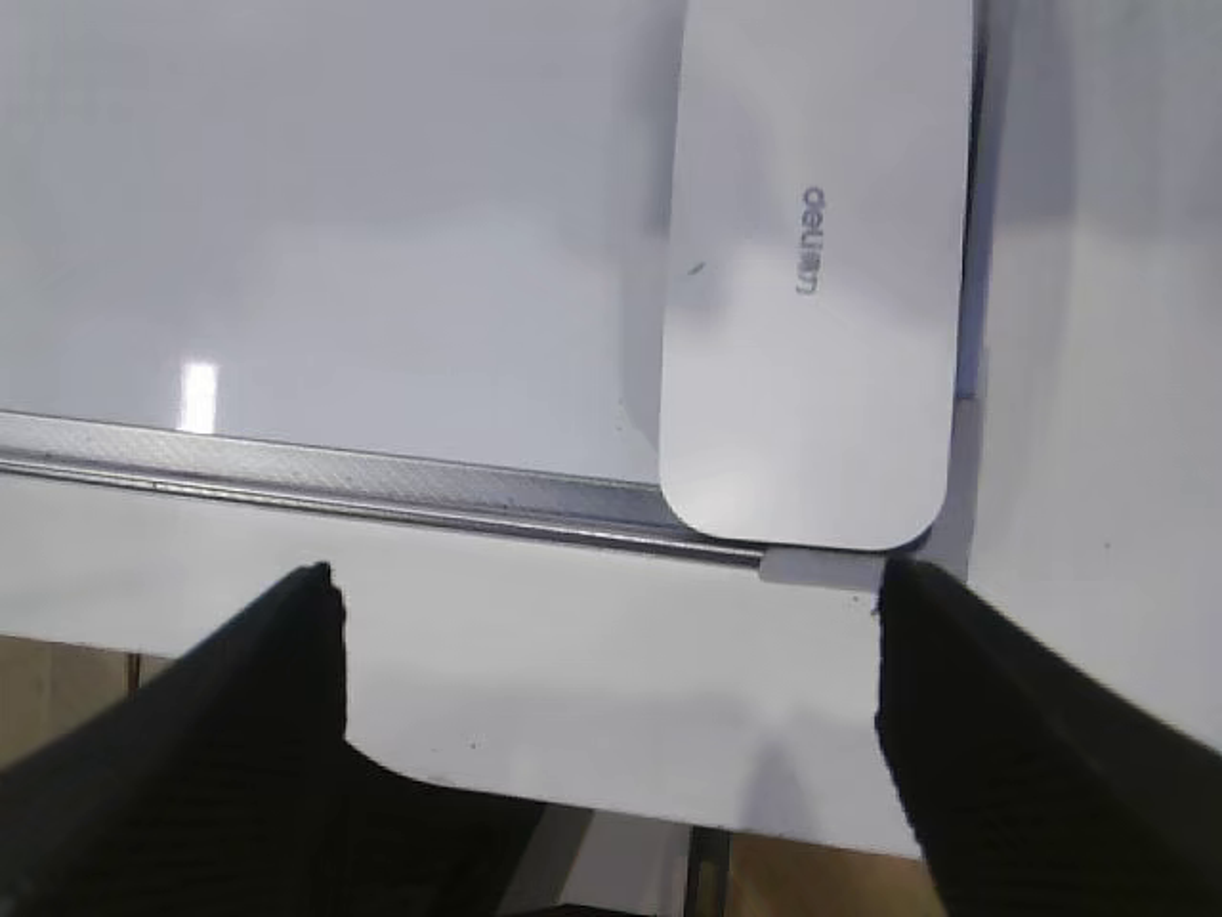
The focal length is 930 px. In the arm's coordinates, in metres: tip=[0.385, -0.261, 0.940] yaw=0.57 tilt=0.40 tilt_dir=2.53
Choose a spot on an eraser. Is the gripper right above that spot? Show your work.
Eraser: pixel (812, 268)
Spot straight below the gripper: (662, 510)
Gap right in the picture ≈ 0.034 m
Gap up in the picture ≈ 0.054 m
Picture right, in the arm's axes = (cos(yaw), sin(yaw)) = (cos(0.57), sin(0.57)) = (0.842, 0.540)
Picture up, in the arm's axes = (-sin(yaw), cos(yaw)) = (-0.540, 0.842)
Move = gap right × picture right + gap up × picture up = 0.034 × (0.842, 0.540) + 0.054 × (-0.540, 0.842) = (-0.001, 0.064) m
New position = tip + move = (0.385, -0.261) + (-0.001, 0.064) = (0.384, -0.197) m
Length of the move = √((-0.001)² + 0.064²) = 0.064 m
Lined up (within 0.02 m)? 0.064 ≥ 0.02, so no
